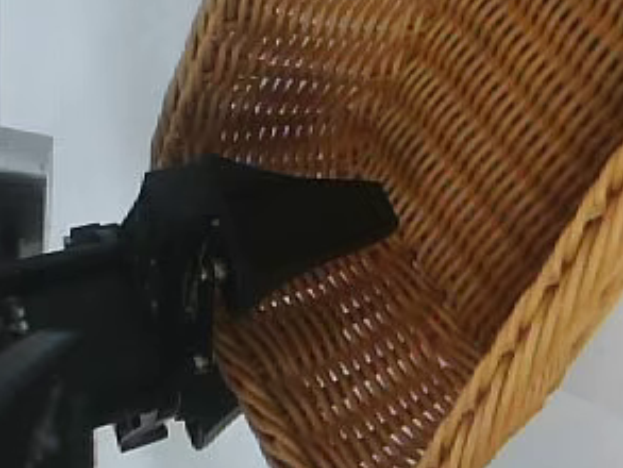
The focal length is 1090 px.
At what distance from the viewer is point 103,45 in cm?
59.5

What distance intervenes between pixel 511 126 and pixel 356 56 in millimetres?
64

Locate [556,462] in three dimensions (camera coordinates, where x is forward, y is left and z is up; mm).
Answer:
(358, -80, -75)

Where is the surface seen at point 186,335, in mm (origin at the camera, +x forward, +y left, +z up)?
(351, 38, -31)

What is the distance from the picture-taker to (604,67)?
32.0cm

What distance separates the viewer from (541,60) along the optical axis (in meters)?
0.340

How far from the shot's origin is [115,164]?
591 millimetres

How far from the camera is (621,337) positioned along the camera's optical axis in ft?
1.087

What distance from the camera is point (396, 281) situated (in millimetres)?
387

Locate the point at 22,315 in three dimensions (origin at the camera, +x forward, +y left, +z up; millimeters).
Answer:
(333, 81, -23)

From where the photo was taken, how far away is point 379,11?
37.2cm

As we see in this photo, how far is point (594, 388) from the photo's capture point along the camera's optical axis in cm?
34.2

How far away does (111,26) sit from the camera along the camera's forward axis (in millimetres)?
584
